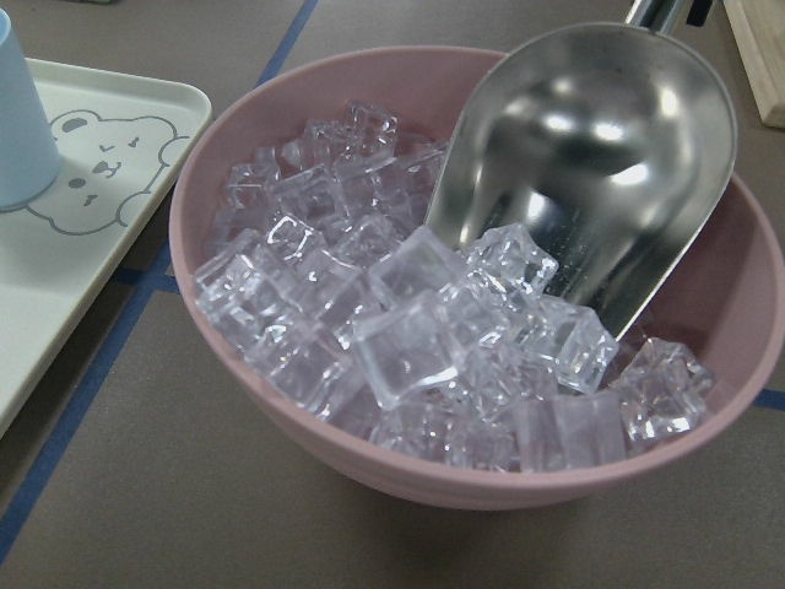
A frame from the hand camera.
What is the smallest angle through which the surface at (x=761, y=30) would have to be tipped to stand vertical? 89 degrees
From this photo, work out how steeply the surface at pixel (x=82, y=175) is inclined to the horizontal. 0 degrees
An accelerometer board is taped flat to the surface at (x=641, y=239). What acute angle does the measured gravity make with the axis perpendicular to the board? 37 degrees
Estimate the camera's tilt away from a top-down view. 37 degrees
